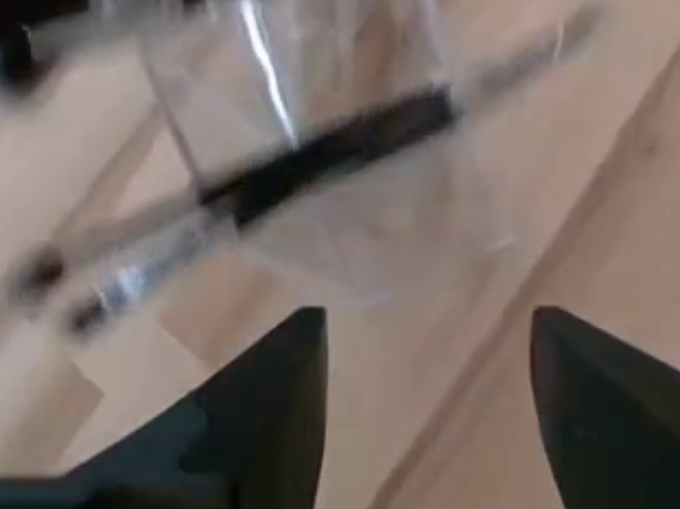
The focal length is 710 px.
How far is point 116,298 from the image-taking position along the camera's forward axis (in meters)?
0.252

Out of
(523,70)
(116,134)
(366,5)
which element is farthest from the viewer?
(116,134)

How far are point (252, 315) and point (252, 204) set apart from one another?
0.085 metres

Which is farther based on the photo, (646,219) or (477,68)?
(477,68)

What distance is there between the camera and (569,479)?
9.1 cm

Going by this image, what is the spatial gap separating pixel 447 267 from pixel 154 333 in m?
0.102

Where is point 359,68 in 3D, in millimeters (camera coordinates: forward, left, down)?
(241, -7, -64)

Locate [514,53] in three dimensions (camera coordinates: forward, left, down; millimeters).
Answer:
(224, -57, -65)

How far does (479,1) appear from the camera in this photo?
233mm

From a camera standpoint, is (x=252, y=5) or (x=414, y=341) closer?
(x=414, y=341)

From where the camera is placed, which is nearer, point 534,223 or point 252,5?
point 534,223

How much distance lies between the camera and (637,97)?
8.18 inches

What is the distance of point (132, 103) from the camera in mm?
271

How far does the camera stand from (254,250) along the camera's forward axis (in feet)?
0.781

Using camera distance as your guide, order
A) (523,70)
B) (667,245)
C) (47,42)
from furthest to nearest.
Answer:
(523,70) > (667,245) > (47,42)

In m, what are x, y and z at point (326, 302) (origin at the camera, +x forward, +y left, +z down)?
(0.225, 0.004, 0.015)

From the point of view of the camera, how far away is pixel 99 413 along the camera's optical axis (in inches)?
9.55

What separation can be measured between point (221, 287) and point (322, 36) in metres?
0.095

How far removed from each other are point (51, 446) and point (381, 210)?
137mm

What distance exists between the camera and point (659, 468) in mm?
69

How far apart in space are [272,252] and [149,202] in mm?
54

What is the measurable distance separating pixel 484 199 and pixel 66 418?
158 millimetres

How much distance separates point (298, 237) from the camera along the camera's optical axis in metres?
0.234
